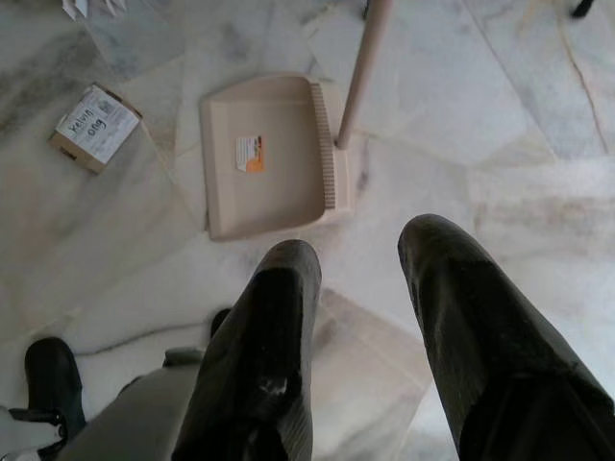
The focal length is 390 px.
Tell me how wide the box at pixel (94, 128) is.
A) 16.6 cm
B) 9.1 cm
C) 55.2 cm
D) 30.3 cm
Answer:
B
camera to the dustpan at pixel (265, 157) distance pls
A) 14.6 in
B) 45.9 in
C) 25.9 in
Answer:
C
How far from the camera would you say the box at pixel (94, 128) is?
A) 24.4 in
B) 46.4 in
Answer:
A
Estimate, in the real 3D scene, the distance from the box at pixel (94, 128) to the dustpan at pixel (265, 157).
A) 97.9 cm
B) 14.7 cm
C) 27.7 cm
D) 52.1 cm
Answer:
C
